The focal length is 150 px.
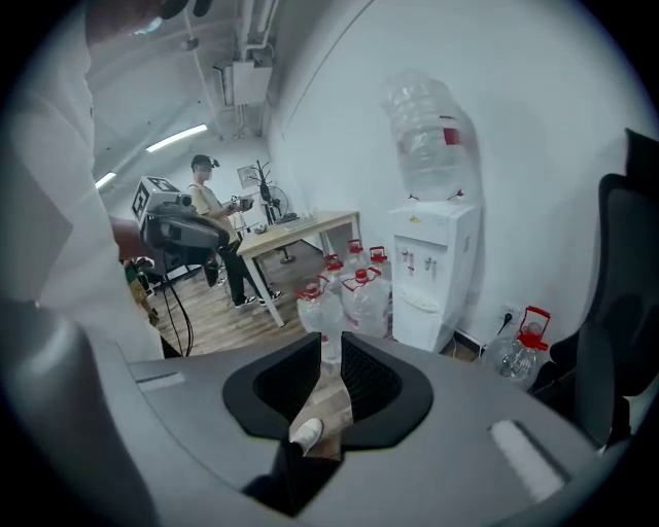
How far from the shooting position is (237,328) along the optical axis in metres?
1.346

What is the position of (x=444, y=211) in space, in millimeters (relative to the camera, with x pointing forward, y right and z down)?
(432, 376, -158)

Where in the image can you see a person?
[205,200]

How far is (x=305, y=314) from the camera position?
81.4 centimetres

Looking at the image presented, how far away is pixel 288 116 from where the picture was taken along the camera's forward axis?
1.761 meters

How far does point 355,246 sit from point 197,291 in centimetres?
289.4

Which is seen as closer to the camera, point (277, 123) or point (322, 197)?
point (322, 197)

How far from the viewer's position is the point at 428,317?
60.6 cm

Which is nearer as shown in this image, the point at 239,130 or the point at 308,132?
the point at 308,132

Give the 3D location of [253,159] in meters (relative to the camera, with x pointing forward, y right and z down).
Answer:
(3.454, -2.016, -2.665)

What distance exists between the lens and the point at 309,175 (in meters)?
1.890

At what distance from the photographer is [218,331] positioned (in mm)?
1333

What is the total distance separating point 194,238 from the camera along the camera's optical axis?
0.595 ft

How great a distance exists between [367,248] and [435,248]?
856mm

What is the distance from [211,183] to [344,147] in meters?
3.894

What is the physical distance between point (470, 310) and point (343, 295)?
2.390ft

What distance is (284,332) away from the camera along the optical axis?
120.7 centimetres
